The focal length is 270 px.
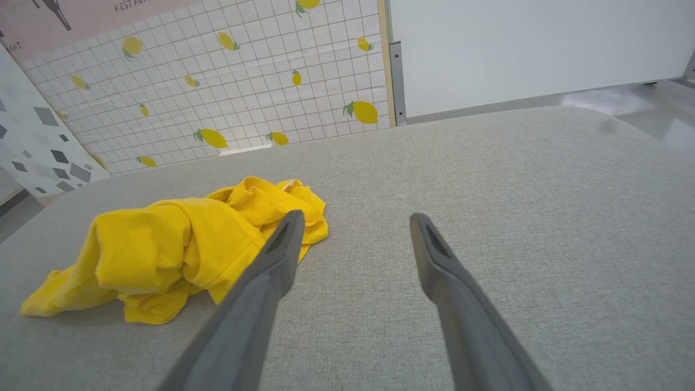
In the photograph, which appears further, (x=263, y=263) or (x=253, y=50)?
(x=253, y=50)

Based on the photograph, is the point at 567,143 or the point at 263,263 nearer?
the point at 263,263

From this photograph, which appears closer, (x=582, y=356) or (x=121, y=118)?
(x=582, y=356)

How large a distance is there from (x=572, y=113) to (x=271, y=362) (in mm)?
504

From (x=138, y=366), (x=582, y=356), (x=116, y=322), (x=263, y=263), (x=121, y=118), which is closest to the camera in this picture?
(x=263, y=263)

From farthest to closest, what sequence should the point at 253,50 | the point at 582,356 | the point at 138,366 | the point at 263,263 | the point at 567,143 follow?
the point at 253,50
the point at 567,143
the point at 138,366
the point at 582,356
the point at 263,263

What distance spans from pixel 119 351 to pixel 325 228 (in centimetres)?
20.7

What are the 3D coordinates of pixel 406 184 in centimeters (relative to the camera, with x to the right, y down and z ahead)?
(6.8, -1.1, 30.9)

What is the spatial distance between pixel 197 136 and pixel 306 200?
3.029 feet

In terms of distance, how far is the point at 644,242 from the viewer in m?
0.21

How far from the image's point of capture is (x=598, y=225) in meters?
0.23

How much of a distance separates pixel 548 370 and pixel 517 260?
0.258ft

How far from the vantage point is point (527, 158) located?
12.29 inches

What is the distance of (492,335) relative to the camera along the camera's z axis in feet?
0.20

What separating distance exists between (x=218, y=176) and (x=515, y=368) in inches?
17.47

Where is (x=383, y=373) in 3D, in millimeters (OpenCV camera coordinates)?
(23, 118, 175)

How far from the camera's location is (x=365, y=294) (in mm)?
216

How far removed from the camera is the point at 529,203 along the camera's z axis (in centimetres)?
25.8

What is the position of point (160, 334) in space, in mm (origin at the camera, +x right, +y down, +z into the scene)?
(-161, 121, 225)

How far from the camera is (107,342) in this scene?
0.23 m

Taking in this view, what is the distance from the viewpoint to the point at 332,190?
32.8 centimetres

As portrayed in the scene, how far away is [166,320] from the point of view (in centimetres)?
23.0

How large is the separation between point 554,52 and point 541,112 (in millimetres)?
791
